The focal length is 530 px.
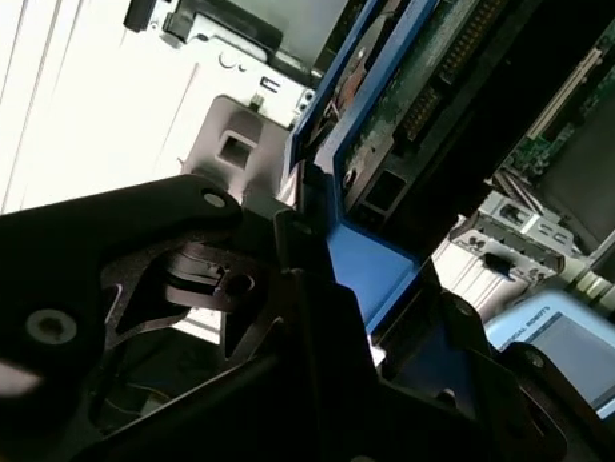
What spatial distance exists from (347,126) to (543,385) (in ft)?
0.301

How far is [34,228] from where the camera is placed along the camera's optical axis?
0.081 meters

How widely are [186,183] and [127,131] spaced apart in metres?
0.414

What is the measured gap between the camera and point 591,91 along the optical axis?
1.487 feet

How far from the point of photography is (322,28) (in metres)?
0.298

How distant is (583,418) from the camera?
0.349 ft

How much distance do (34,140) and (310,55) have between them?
0.317 meters

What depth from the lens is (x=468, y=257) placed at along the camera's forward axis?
1.831 feet

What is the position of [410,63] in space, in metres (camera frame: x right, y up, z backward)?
(0.027, 0.044, -0.141)

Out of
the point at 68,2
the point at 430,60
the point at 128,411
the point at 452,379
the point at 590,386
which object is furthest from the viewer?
the point at 128,411

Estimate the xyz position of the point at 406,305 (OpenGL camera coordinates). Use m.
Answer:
(0.026, -0.020, -0.138)

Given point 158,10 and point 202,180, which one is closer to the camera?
point 202,180

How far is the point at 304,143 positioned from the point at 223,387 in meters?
0.149

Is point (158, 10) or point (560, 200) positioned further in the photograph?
point (560, 200)

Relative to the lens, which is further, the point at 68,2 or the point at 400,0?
the point at 68,2

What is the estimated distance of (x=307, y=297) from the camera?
9.1 centimetres

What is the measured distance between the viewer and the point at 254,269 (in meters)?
0.109

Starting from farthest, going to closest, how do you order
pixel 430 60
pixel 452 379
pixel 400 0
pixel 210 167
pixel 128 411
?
pixel 128 411 → pixel 210 167 → pixel 400 0 → pixel 430 60 → pixel 452 379

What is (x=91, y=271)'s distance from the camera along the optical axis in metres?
0.079

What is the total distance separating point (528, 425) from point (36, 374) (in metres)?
0.078

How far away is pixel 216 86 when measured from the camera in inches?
18.53

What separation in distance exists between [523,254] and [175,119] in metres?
0.320

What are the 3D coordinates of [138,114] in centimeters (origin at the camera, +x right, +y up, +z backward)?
(-15.2, 10.5, -48.3)
